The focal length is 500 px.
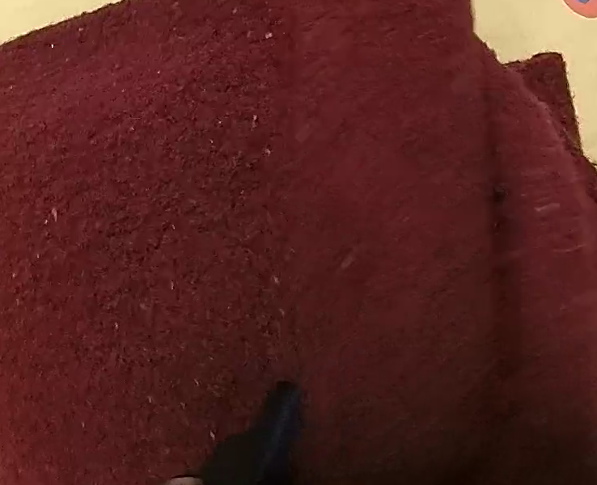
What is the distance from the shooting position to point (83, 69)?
0.15 meters

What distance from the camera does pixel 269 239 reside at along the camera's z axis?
131 millimetres

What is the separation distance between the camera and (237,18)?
0.15 meters

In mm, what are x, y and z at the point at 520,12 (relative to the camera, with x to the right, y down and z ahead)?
(111, -125, 222)

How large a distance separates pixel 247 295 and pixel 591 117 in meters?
0.19

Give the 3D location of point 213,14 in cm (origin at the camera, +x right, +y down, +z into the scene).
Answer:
(-3.2, -7.5, 15.1)

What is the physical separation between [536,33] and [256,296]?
0.20 metres

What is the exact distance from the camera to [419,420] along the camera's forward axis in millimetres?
107

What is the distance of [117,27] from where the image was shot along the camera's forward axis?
155mm

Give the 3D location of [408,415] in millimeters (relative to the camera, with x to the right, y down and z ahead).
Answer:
(24, 40, 107)

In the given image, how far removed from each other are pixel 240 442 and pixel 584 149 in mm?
205

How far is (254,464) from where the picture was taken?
86 mm

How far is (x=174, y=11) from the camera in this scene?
0.15 m

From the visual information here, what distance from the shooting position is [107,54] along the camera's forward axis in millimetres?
151

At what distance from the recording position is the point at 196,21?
0.15m

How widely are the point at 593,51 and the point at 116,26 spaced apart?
0.764ft
